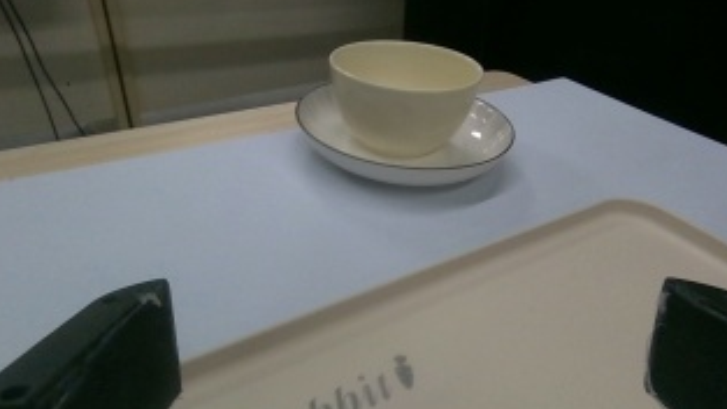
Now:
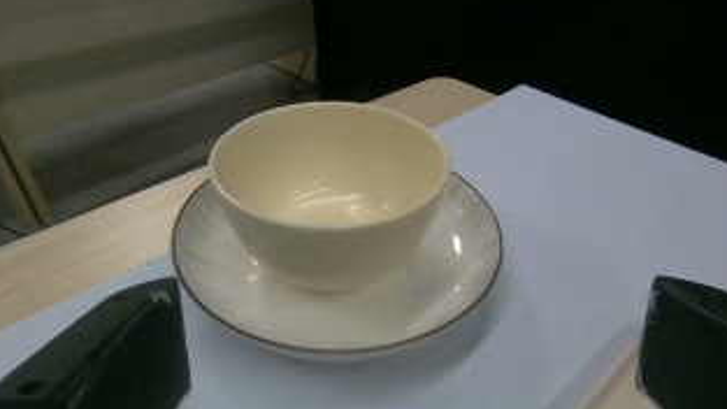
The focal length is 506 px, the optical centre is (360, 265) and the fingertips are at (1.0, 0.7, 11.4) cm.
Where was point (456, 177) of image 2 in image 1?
[485, 103]
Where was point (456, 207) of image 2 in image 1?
[482, 119]
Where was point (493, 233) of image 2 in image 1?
[508, 132]
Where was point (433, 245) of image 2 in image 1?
[463, 141]
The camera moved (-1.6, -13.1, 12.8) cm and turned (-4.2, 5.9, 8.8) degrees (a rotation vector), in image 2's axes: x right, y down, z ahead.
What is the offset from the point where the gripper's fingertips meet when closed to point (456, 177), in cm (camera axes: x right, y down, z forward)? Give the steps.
Same point in image 1: (485, 103)
Lens distortion: small
With the camera's turn undone = (485, 103) rotated by (4.2, -5.9, -8.8) degrees = (405, 51)
Shift in y = 51 − 177 = -126 px
Pixels from centre = 51 − 265 = -214 px
Depth = (focal length × move down − pixels from centre × move ahead) ÷ shift = (506 × (-13.1) − (-214) × 12.8) ÷ (-126) = (-6628.6 − (-2739.2)) ÷ (-126) = -3889.4 ÷ (-126) = 30.9 cm
Right of the camera = (x − centre x) × depth ÷ focal length = (456 − 360) × 30.9 ÷ 506 = 5.9 cm
Down from the camera = (y − centre y) × depth ÷ focal length = (177 − 265) × 30.9 ÷ 506 = -5.4 cm
Offset = (right, down, depth) − fingertips = (5.9, -5.4, 30.9) − (1.0, 0.7, 11.4) = (4.9, -6.1, 19.5) cm
Between the fingers? no
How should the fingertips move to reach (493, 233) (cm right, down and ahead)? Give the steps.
Same point in image 1: (508, 132)
Lens distortion: small
With the camera's turn undone = (508, 132) rotated by (4.2, -5.9, -8.8) degrees = (431, 78)
Shift in y = 78 − 233 = -155 px
Pixels from centre = 78 − 265 = -187 px
Depth = (focal length × move down − pixels from centre × move ahead) ÷ shift = (506 × (-13.1) − (-187) × 12.8) ÷ (-155) = (-6628.6 − (-2393.6)) ÷ (-155) = -4235 ÷ (-155) = 27.3 cm
Right of the camera = (x − centre x) × depth ÷ focal length = (493 − 360) × 27.3 ÷ 506 = 7.2 cm
Down from the camera = (y − centre y) × depth ÷ focal length = (233 − 265) × 27.3 ÷ 506 = -1.7 cm
Offset = (right, down, depth) − fingertips = (7.2, -1.7, 27.3) − (1.0, 0.7, 11.4) = (6.2, -2.4, 15.9) cm
Between the fingers? no
